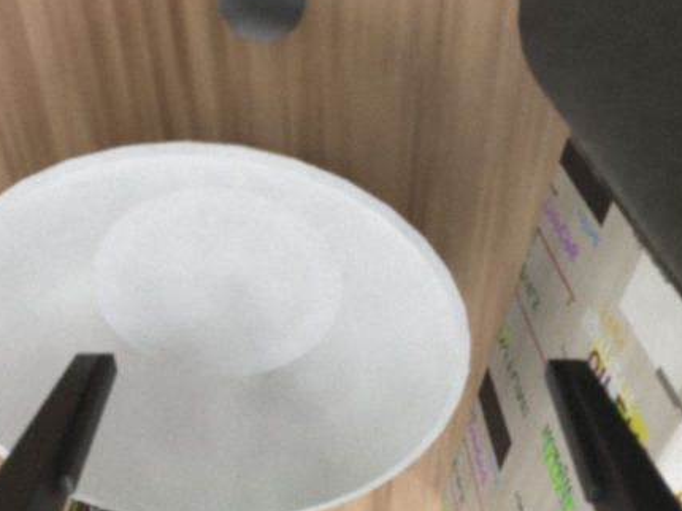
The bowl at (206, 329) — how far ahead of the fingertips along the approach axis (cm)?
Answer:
7.0 centimetres
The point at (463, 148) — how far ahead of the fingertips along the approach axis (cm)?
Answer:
7.7 centimetres
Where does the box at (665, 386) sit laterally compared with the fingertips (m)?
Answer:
right: 0.066 metres
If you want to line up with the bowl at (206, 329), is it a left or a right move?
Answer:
left
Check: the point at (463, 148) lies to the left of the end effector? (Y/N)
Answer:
N
